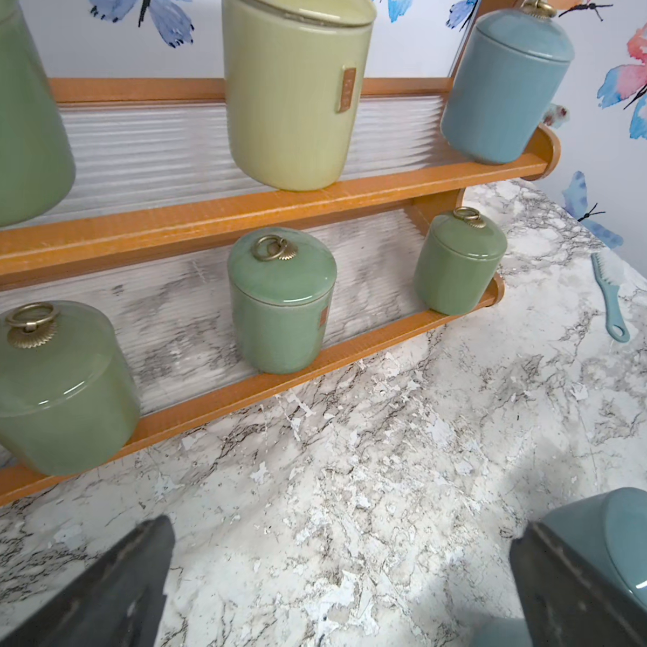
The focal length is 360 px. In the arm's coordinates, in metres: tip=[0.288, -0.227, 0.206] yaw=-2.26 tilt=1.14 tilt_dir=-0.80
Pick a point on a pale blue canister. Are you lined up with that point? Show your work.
Pale blue canister: at (519, 52)
Spot straight below the gripper: (274, 592)
Offset right in the image ≈ 0.115 m
Offset up in the image ≈ 0.272 m
Image right, in the arm's axes = (cos(yaw), sin(yaw)) = (cos(-2.26), sin(-2.26)) = (-0.636, -0.772)
Image up, in the arm's axes = (-sin(yaw), cos(yaw)) = (0.772, -0.636)
Move = offset right · image right + offset up · image up = 0.115 · (-0.636, -0.772) + 0.272 · (0.772, -0.636) = (0.137, -0.262) m
Target = tip + move = (0.288, -0.227) + (0.137, -0.262) = (0.425, -0.489) m
Distance to move = √(0.137² + (-0.262)²) = 0.296 m
Lined up (within 0.02 m)? 0.296 ≥ 0.02, so no
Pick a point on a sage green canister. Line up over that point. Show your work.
Sage green canister: at (38, 373)
Spot straight below the gripper: (274, 592)
Offset right in the image ≈ -0.138 m
Offset up in the image ≈ 0.078 m
Image right, in the arm's axes = (cos(yaw), sin(yaw)) = (cos(-2.26), sin(-2.26)) = (-0.636, -0.772)
Image up, in the arm's axes = (-sin(yaw), cos(yaw)) = (0.772, -0.636)
Move = offset right · image right + offset up · image up = -0.138 · (-0.636, -0.772) + 0.078 · (0.772, -0.636) = (0.148, 0.057) m
Target = tip + move = (0.288, -0.227) + (0.148, 0.057) = (0.436, -0.170) m
Distance to move = √(0.148² + 0.057²) = 0.159 m
Already lined up (within 0.02 m)? 0.159 ≥ 0.02, so no
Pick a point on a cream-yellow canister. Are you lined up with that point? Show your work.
Cream-yellow canister: at (296, 46)
Spot straight below the gripper: (274, 592)
Offset right in the image ≈ -0.030 m (measured parallel to the ground, though from here the point appears right of the landing spot)
Offset up in the image ≈ 0.183 m
Image right, in the arm's axes = (cos(yaw), sin(yaw)) = (cos(-2.26), sin(-2.26)) = (-0.636, -0.772)
Image up, in the arm's axes = (-sin(yaw), cos(yaw)) = (0.772, -0.636)
Move = offset right · image right + offset up · image up = -0.030 · (-0.636, -0.772) + 0.183 · (0.772, -0.636) = (0.160, -0.093) m
Target = tip + move = (0.288, -0.227) + (0.160, -0.093) = (0.448, -0.320) m
Distance to move = √(0.160² + (-0.093)²) = 0.185 m
Lined up (within 0.02 m)? 0.185 ≥ 0.02, so no
